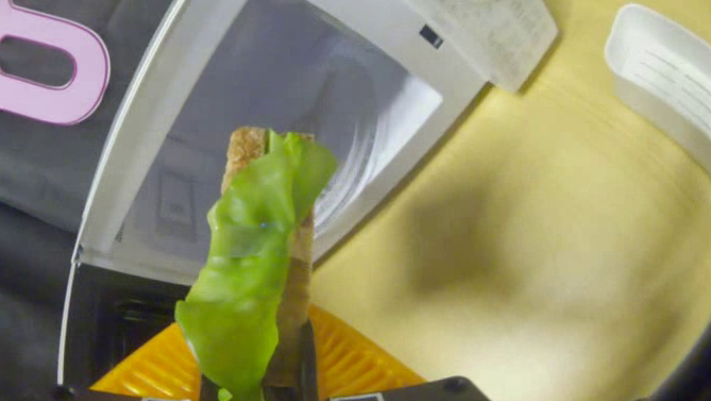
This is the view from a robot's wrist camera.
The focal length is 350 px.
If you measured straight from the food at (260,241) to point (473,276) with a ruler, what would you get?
21 cm.

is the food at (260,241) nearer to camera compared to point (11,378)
Yes.

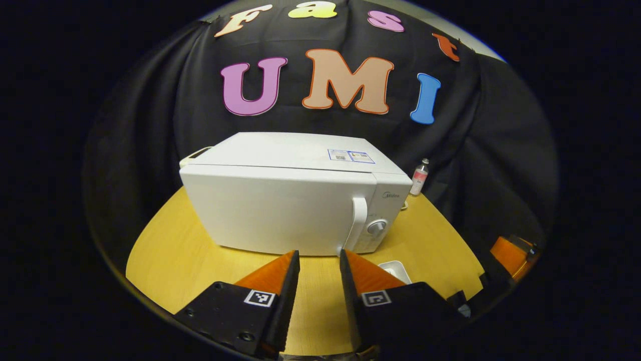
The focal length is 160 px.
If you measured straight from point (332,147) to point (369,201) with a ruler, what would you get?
16 cm.

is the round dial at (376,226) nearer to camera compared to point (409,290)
No.

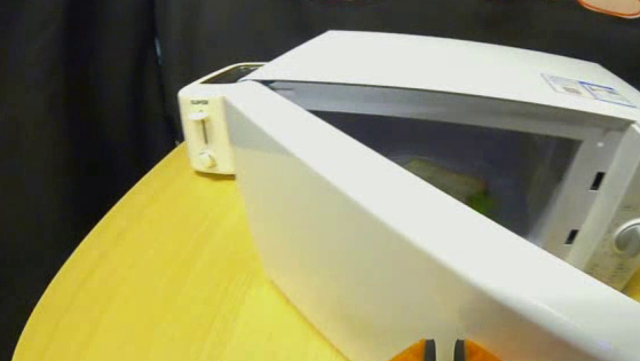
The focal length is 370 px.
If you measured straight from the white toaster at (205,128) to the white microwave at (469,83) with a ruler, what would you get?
45 cm.

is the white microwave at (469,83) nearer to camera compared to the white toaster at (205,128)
Yes.

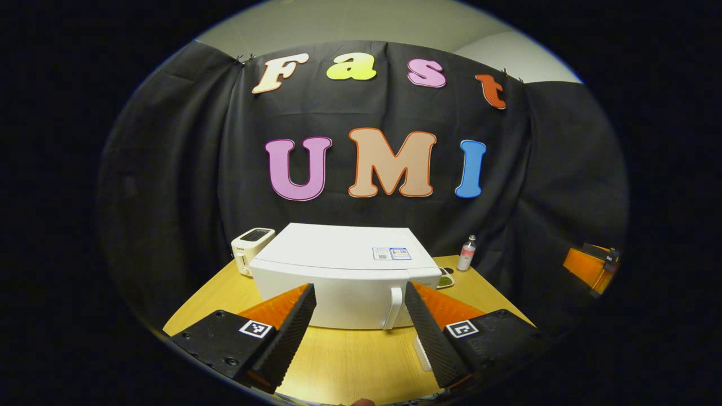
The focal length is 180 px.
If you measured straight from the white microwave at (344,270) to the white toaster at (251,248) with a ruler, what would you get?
43 cm.

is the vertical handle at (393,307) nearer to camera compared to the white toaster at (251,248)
Yes.

